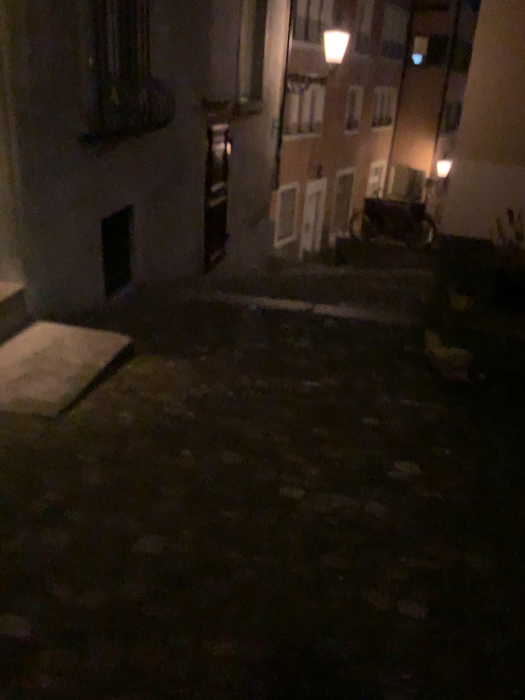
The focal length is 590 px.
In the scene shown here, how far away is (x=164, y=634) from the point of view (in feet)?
5.20

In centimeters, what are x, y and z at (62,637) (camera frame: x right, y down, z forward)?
(-52, 78, 155)

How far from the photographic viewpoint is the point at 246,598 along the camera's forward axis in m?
1.74

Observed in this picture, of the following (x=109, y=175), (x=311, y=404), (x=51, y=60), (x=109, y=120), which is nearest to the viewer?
(x=311, y=404)

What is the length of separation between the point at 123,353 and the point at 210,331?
95 centimetres

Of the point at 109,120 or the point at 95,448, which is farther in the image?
the point at 109,120

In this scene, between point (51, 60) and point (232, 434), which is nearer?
point (232, 434)

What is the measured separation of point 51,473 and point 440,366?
2.56 meters

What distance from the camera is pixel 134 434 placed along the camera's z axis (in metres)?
2.62

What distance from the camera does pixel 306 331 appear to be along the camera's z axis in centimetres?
458

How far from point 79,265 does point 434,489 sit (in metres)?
2.91

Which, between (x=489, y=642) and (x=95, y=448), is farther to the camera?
(x=95, y=448)

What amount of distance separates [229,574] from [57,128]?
118 inches

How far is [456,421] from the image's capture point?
10.3ft

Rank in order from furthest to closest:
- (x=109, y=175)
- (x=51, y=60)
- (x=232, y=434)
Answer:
1. (x=109, y=175)
2. (x=51, y=60)
3. (x=232, y=434)

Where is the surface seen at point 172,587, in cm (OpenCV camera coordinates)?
(-27, 73, 175)

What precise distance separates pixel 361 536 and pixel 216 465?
683 millimetres

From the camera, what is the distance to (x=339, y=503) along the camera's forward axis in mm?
2281

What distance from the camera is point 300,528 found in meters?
2.10

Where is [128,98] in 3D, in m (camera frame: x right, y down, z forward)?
(-0.98, -1.80, 4.34)

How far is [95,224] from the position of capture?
4.40m

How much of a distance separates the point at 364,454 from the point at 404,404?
0.71 m

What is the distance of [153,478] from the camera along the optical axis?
7.58ft
